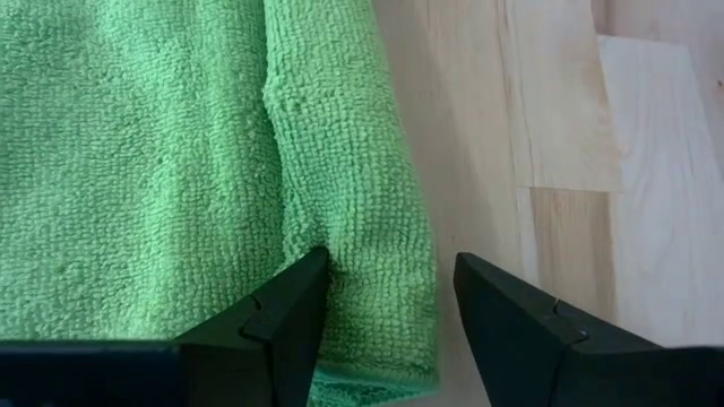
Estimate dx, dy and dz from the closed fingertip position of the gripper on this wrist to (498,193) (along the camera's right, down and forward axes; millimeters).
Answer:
(32, -23, 6)

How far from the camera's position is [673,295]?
118mm

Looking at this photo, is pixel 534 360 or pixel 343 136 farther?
pixel 343 136

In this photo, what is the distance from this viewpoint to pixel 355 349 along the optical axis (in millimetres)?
94

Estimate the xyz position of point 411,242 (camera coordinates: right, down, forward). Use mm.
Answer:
(12, 10, 98)

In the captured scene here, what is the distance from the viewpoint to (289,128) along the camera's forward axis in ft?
0.34

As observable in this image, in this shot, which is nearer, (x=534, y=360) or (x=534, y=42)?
(x=534, y=360)

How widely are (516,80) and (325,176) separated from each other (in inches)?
2.98

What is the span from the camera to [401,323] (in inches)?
3.67

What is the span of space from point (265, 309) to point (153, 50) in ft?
0.31

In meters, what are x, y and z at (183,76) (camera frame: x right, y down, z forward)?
(-0.056, -0.040, 0.112)

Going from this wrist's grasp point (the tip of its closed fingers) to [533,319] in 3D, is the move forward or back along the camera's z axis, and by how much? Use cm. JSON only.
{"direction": "back", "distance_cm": 4.2}

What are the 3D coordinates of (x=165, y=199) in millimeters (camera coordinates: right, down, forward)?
(-57, -2, 105)

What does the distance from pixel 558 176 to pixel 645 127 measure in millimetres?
41

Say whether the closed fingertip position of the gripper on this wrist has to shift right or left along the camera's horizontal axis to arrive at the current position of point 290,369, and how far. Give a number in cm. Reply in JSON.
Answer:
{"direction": "left", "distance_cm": 2.4}

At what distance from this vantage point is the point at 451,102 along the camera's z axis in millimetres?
120

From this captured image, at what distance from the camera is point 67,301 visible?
98mm

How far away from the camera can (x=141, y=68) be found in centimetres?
11.3

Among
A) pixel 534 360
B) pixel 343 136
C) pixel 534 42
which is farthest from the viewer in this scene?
pixel 534 42

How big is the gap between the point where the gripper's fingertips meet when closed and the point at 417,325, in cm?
2.0

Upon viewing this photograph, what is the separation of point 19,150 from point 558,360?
14.5 centimetres

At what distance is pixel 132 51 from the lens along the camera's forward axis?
0.373ft

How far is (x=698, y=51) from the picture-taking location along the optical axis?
0.14 m

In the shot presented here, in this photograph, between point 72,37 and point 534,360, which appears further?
point 72,37

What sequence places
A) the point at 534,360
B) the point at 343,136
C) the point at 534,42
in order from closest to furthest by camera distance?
the point at 534,360 < the point at 343,136 < the point at 534,42

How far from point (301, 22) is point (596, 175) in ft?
0.35
